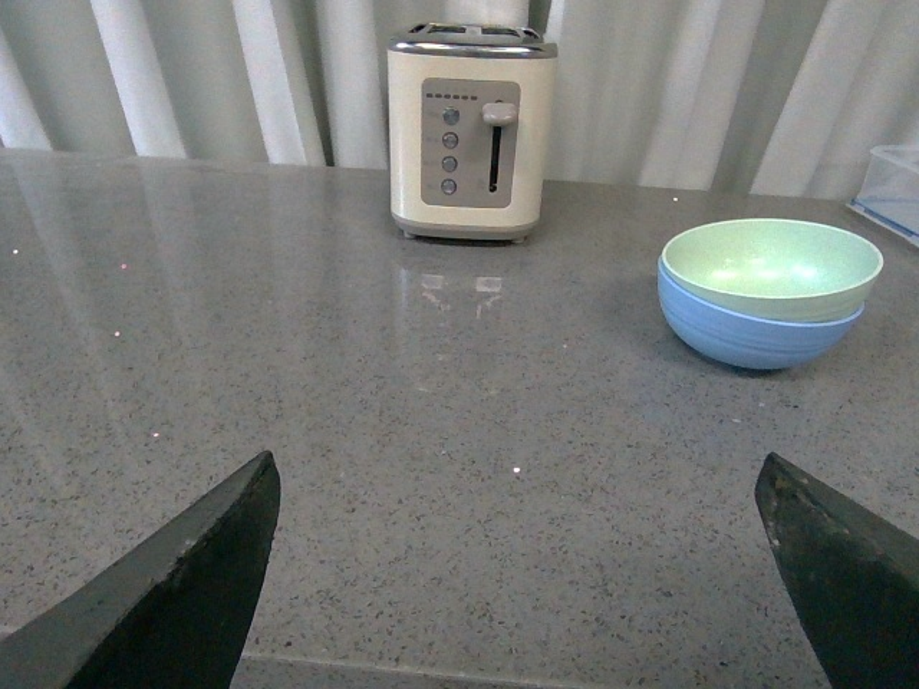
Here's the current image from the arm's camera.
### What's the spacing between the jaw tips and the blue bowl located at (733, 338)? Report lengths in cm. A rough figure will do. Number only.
32

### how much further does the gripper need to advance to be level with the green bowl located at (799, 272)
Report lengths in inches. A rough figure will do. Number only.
13

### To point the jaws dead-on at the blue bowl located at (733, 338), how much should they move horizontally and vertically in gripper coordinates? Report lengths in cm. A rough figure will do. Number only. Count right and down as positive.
+17, +11

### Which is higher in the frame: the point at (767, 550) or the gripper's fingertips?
the gripper's fingertips

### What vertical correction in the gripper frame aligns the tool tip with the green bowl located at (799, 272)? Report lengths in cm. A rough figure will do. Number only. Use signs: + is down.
+9

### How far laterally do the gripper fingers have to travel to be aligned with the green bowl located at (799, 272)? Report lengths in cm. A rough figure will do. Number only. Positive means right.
+25

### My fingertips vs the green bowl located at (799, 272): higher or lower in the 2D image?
lower

